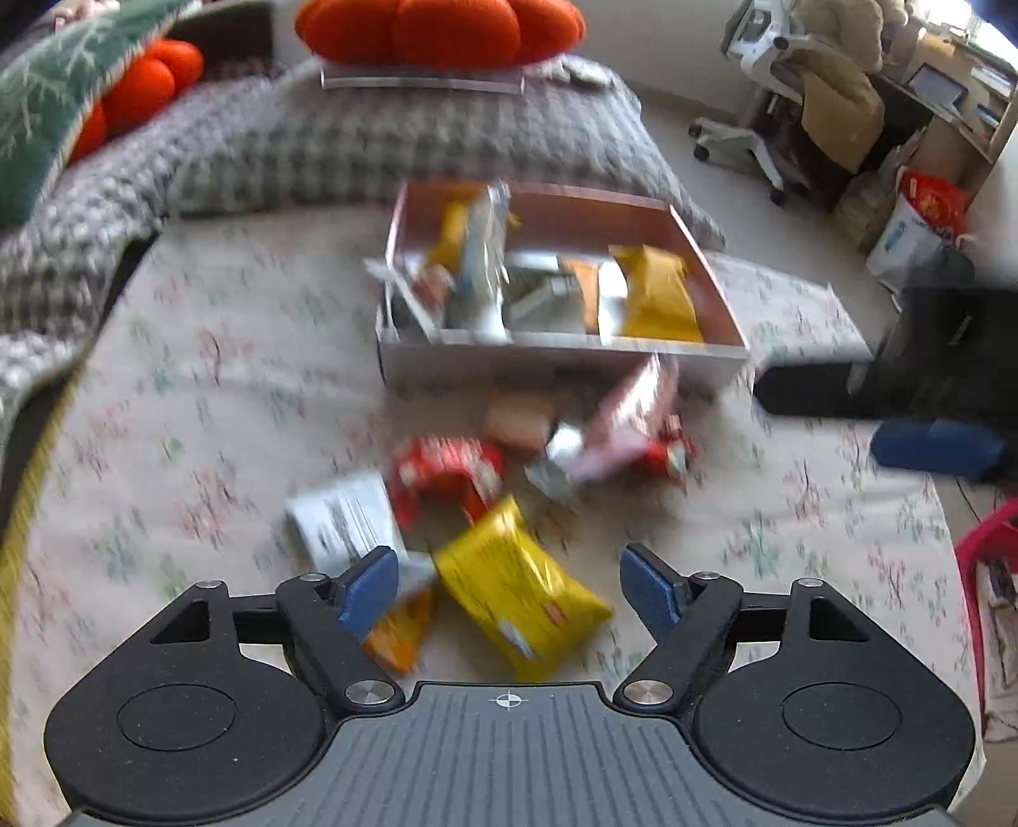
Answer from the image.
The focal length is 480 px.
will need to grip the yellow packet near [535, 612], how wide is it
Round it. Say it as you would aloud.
five centimetres
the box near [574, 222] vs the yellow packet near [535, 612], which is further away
the box
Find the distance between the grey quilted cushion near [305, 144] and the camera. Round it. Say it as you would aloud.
thirty-five centimetres
